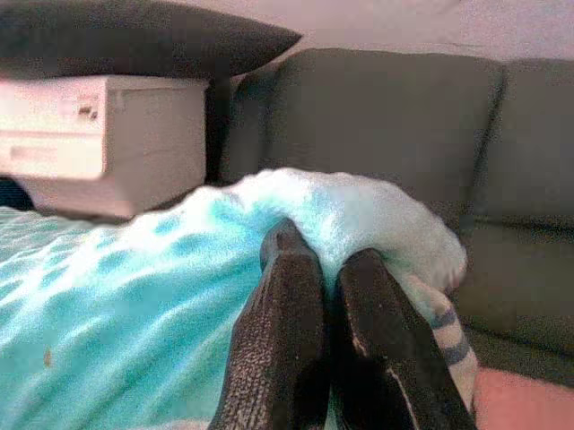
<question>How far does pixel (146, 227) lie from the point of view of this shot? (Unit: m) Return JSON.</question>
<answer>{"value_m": 0.127}</answer>
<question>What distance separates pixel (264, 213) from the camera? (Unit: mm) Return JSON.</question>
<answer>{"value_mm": 105}</answer>
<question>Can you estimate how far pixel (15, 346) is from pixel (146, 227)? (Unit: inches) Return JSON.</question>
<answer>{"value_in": 2.0}</answer>
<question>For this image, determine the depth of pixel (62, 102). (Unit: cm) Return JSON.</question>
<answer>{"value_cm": 58.8}</answer>
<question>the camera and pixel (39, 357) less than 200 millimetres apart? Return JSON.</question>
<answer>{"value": true}</answer>
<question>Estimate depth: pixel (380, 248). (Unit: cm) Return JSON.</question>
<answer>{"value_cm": 8.9}</answer>
